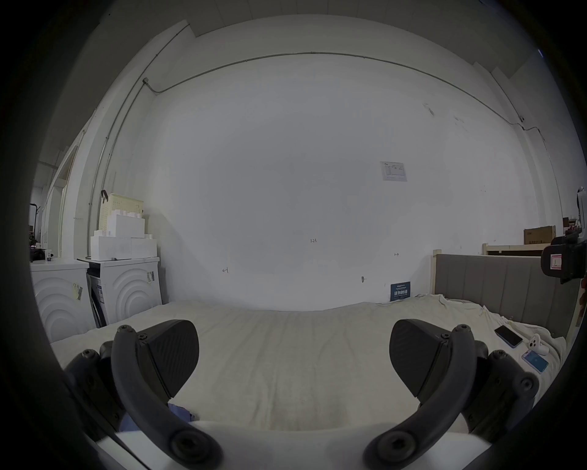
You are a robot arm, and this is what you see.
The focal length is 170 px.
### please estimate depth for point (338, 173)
117.5 cm.

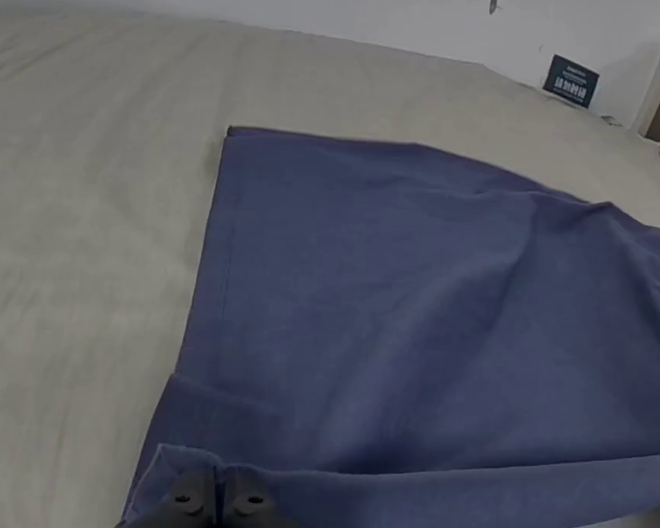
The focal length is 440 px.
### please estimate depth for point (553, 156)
64.1 cm.

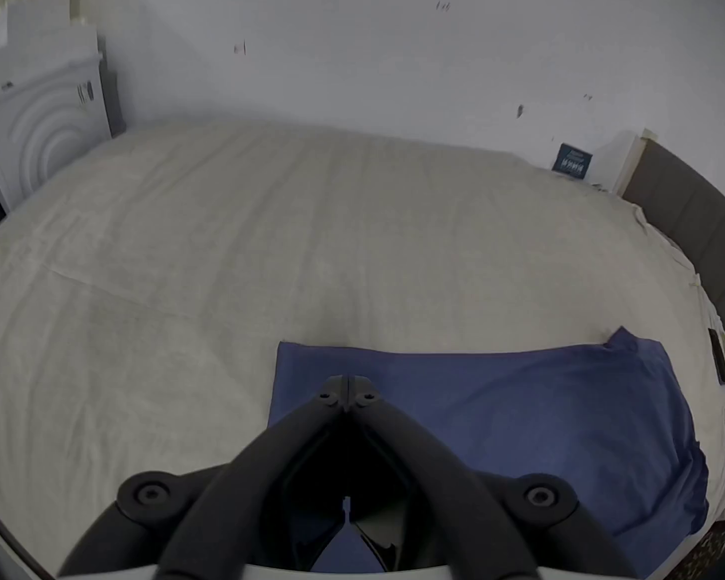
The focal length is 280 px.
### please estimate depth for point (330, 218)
43.4 cm.

